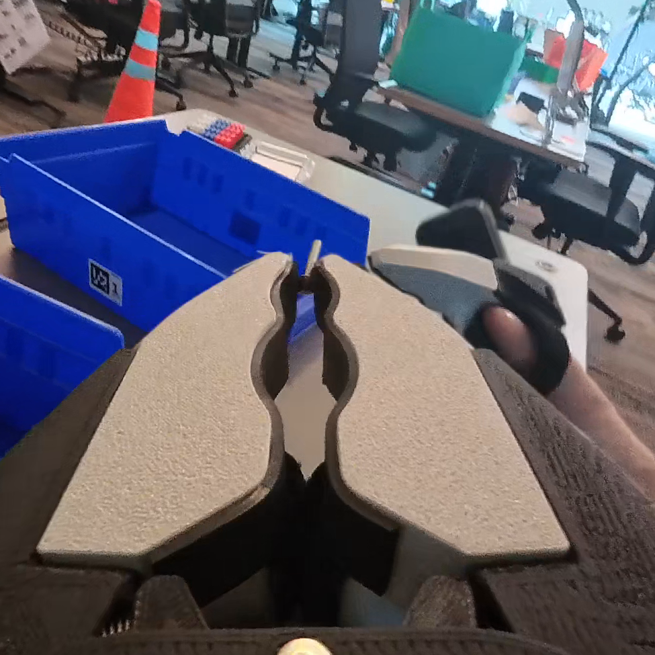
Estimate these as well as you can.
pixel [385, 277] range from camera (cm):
18.1
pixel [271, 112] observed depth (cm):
375.5
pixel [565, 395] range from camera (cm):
27.6
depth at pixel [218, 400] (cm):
8.5
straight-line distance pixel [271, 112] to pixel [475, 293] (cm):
390.1
